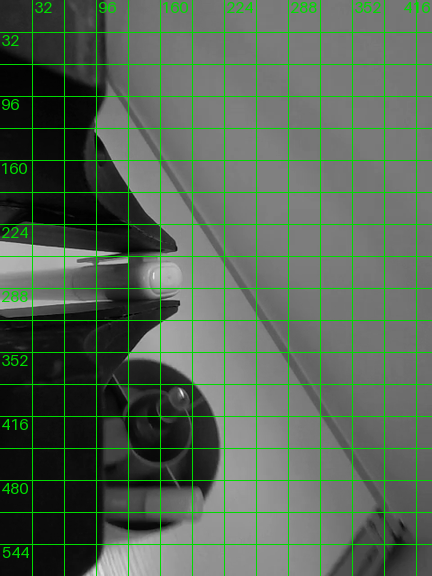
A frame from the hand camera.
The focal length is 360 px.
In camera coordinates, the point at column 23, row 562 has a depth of 0.030 m.
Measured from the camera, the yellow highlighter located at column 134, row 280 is 0.127 m away.
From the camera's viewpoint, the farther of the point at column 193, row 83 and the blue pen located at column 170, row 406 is the point at column 193, row 83.
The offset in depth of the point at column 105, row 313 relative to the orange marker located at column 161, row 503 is -0.183 m.
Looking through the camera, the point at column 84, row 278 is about 0.145 m away.
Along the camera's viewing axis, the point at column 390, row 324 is 0.515 m out.
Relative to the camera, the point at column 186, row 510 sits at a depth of 0.268 m.
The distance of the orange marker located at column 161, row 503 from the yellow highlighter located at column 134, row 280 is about 0.220 m.
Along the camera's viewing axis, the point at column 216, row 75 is 0.663 m out.
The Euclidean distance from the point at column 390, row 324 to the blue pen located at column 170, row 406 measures 0.378 m.
